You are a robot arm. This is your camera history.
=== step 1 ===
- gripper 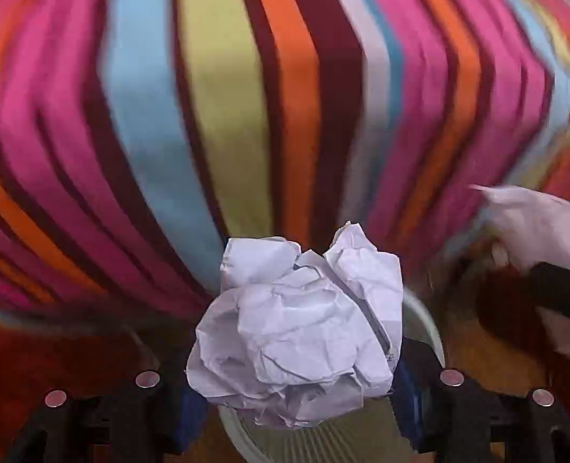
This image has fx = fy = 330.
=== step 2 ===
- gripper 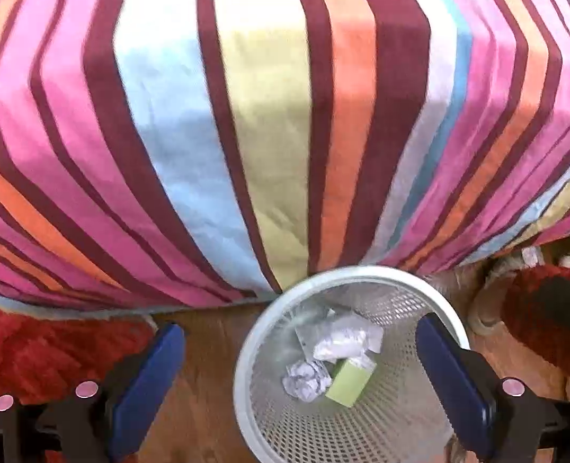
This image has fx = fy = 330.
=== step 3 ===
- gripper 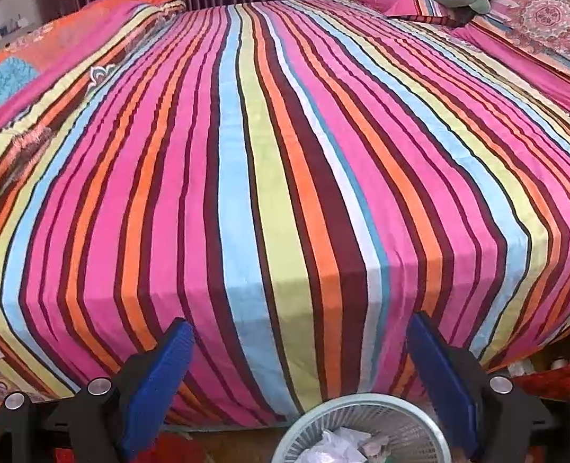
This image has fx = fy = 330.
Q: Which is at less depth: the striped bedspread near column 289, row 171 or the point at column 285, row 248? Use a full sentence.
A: Between the point at column 285, row 248 and the striped bedspread near column 289, row 171, the nearer to the camera turns out to be the point at column 285, row 248.
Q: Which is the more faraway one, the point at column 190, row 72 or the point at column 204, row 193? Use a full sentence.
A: Ranking the point at column 190, row 72 and the point at column 204, row 193 by depth, the farther comes out as the point at column 190, row 72.
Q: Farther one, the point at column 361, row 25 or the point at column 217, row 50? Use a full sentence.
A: Of the point at column 361, row 25 and the point at column 217, row 50, the camera is farther from the point at column 361, row 25.
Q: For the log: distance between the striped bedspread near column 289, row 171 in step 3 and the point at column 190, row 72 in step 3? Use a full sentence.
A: The vector from the striped bedspread near column 289, row 171 in step 3 to the point at column 190, row 72 in step 3 has a length of 39.7cm.
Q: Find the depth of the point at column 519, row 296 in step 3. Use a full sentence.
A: Along the camera's viewing axis, the point at column 519, row 296 in step 3 is 30.5cm out.
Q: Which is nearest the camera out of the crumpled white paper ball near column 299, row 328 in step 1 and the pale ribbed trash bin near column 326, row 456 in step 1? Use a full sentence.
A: Of the crumpled white paper ball near column 299, row 328 in step 1 and the pale ribbed trash bin near column 326, row 456 in step 1, the one in front from the camera's view is the crumpled white paper ball.
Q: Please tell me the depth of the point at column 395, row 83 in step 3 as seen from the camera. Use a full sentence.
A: The distance between the lens and the point at column 395, row 83 in step 3 is 49.7cm.
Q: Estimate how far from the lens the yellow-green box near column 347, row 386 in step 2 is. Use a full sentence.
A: From where the picture was taken, the yellow-green box near column 347, row 386 in step 2 is about 44.1cm away.
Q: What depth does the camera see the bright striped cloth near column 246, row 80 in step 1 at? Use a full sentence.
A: The distance from the camera to the bright striped cloth near column 246, row 80 in step 1 comes out to 12.9cm.
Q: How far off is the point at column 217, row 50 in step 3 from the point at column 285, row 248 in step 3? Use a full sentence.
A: The Euclidean distance from the point at column 285, row 248 in step 3 to the point at column 217, row 50 in step 3 measures 61.3cm.
